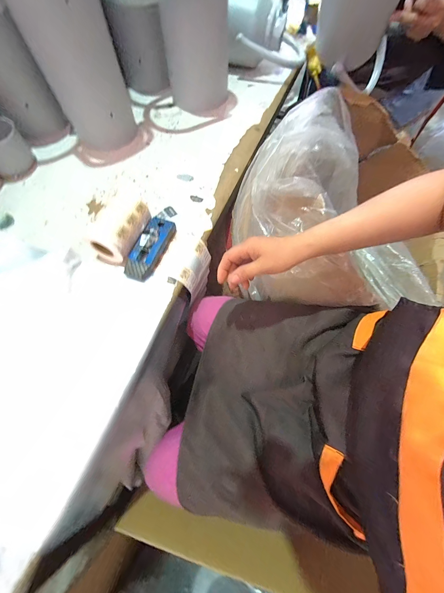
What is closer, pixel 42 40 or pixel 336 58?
pixel 42 40

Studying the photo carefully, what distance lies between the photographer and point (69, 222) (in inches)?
20.28

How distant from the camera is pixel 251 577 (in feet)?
1.383

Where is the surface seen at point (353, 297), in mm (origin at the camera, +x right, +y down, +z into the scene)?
(257, 3, 460)

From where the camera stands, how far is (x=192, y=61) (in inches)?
25.76

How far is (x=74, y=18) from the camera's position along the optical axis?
419 millimetres

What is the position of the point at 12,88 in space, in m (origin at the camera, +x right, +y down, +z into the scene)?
(-0.504, -0.499, 0.567)

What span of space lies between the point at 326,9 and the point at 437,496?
2.978 feet

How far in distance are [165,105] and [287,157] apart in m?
0.507

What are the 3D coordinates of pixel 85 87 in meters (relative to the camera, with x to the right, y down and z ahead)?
(-0.292, -0.446, 0.504)

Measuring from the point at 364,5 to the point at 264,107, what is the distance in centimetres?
27.6

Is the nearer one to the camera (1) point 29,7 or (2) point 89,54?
(1) point 29,7

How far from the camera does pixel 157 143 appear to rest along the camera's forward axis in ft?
2.043

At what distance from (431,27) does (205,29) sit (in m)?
0.513

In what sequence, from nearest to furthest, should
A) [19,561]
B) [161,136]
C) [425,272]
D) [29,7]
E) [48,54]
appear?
[19,561], [29,7], [48,54], [161,136], [425,272]

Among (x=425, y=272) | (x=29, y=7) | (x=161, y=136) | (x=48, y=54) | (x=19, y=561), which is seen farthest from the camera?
(x=425, y=272)

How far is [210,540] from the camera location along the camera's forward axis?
453 millimetres

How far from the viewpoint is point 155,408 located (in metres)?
0.612

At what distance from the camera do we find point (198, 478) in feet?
1.335

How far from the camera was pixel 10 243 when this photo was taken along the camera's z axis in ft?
1.543

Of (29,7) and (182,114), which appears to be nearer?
(29,7)

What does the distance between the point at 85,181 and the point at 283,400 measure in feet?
2.190

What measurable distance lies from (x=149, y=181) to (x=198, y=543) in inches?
29.98
